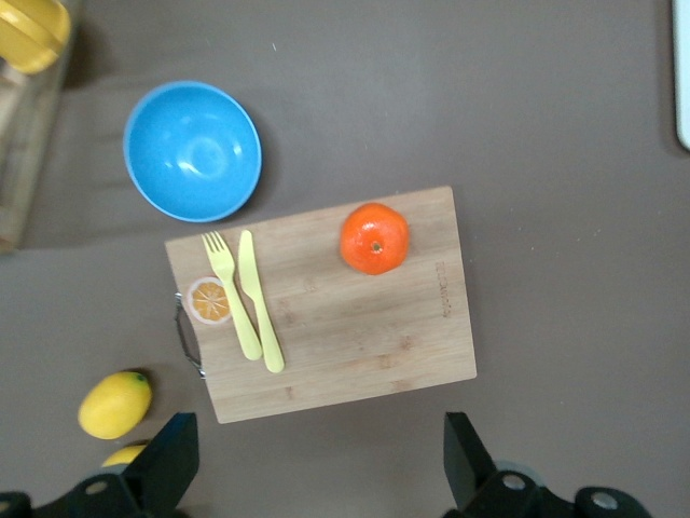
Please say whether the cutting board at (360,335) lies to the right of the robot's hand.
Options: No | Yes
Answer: Yes
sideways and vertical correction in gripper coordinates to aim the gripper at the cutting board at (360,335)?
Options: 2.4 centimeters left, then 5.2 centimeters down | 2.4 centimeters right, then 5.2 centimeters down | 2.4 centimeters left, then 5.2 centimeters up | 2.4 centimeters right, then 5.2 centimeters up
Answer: 2.4 centimeters right, then 5.2 centimeters down
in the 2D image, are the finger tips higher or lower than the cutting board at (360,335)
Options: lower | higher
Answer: lower
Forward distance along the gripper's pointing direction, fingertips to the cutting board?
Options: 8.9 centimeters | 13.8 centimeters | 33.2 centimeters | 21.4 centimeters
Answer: 33.2 centimeters
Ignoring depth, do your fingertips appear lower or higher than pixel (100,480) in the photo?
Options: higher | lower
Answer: higher
